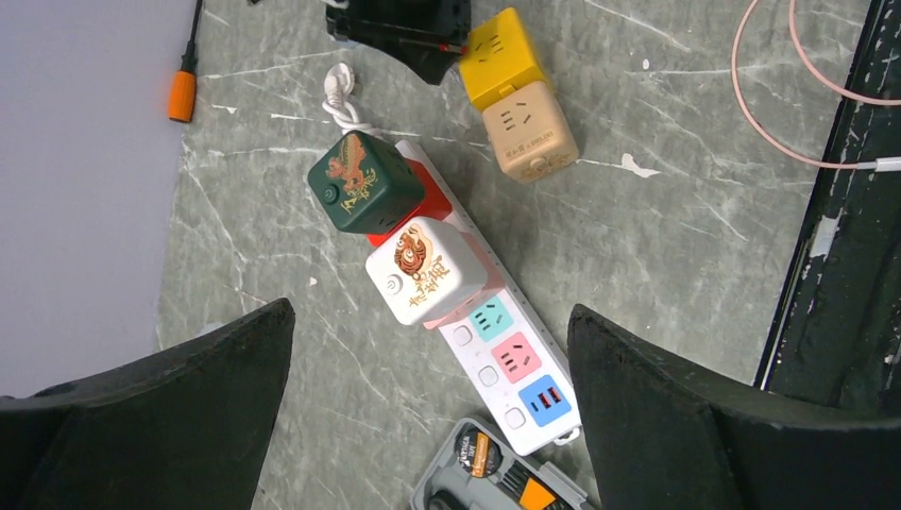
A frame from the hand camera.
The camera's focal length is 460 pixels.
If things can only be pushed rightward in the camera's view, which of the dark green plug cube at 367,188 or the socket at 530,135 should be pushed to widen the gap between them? the socket
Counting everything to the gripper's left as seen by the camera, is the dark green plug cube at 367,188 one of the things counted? yes
